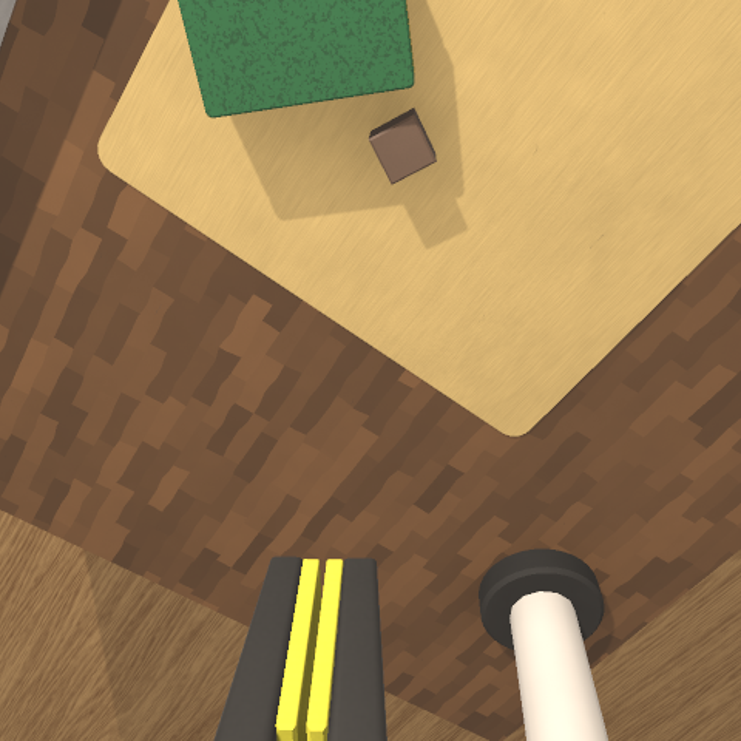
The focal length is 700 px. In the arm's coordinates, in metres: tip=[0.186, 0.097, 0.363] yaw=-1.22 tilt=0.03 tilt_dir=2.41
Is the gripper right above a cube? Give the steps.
Cube: at (402, 145)
Going straight down, the gripper lands at: (387, 172)
Offset right in the picture ≈ 0.007 m
Offset up in the picture ≈ 0.013 m
Picture right, in the arm's axes = (cos(yaw), sin(yaw)) = (cos(-1.22), sin(-1.22)) = (0.344, -0.939)
Picture up, in the arm's axes = (-sin(yaw), cos(yaw)) = (0.939, 0.344)
Move = offset right * picture right + offset up * picture up = 0.007 * (0.344, -0.939) + 0.013 * (0.939, 0.344) = (0.015, -0.002) m
Target = tip + move = (0.186, 0.097) + (0.015, -0.002) = (0.201, 0.095) m
Length of the move = sqrt(0.015^2 + (-0.002)^2) = 0.015 m
Lined up (within 0.02 m)? 0.015 < 0.02, so yes
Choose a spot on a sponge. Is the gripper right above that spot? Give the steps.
Sponge: at (295, 51)
Going straight down, the gripper lands at: (387, 172)
Offset right in the picture ≈ -0.043 m
Offset up in the picture ≈ 0.057 m
Picture right, in the arm's axes = (cos(yaw), sin(yaw)) = (cos(-1.22), sin(-1.22)) = (0.344, -0.939)
Picture up, in the arm's axes = (-sin(yaw), cos(yaw)) = (0.939, 0.344)
Move = offset right * picture right + offset up * picture up = -0.043 * (0.344, -0.939) + 0.057 * (0.939, 0.344) = (0.039, 0.060) m
Target = tip + move = (0.186, 0.097) + (0.039, 0.060) = (0.225, 0.157) m
Length of the move = sqrt(0.039^2 + 0.060^2) = 0.072 m
Lined up (within 0.02 m)? 0.072 >= 0.02, so no
